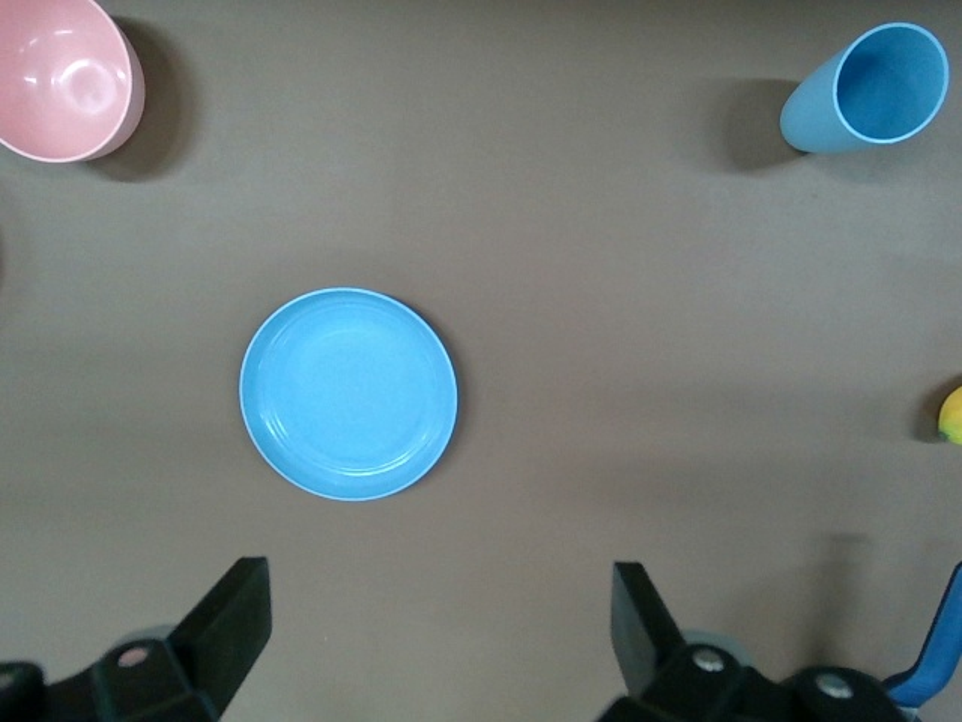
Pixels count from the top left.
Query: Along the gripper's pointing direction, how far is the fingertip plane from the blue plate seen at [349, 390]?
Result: 384 millimetres
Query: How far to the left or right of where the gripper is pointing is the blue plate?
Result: Left: 112 millimetres
